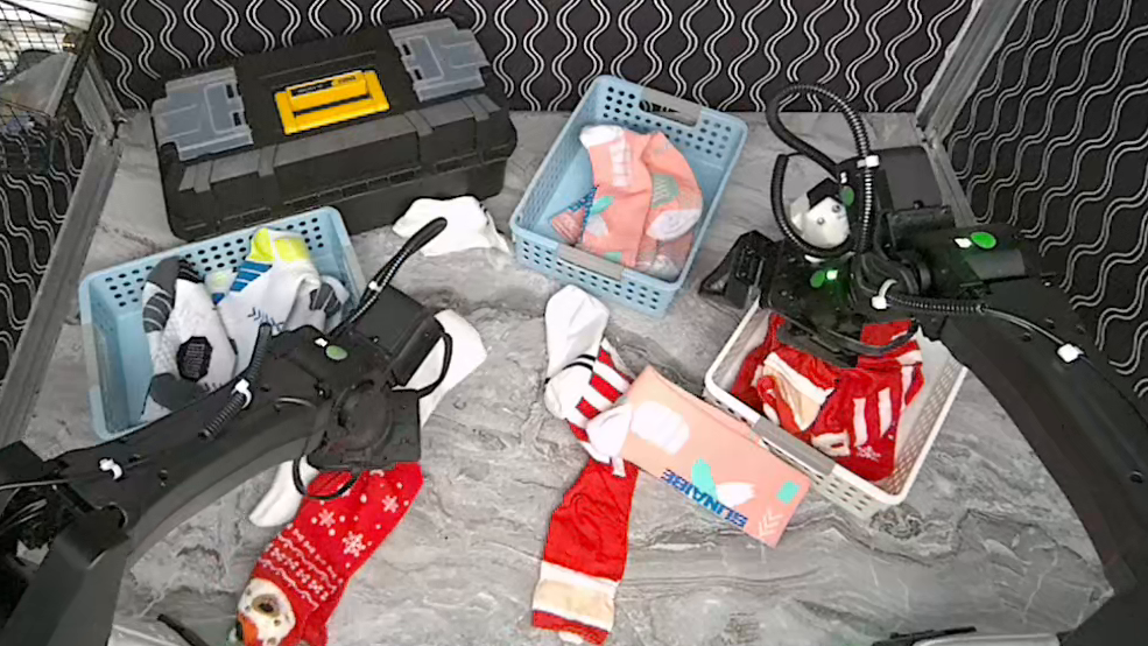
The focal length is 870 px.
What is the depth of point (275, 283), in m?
0.961
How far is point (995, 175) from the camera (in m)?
1.140
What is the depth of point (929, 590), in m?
0.844
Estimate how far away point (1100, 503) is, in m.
0.460
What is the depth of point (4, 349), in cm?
103.2
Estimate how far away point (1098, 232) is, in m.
0.925
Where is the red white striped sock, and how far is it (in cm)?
(579, 562), 84.4 cm
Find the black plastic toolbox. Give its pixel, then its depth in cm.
(405, 112), 98.6 cm
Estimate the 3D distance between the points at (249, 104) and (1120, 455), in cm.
84.5
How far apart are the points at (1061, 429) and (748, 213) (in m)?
0.650
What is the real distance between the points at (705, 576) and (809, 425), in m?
0.181
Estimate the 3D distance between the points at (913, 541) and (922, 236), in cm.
43.8
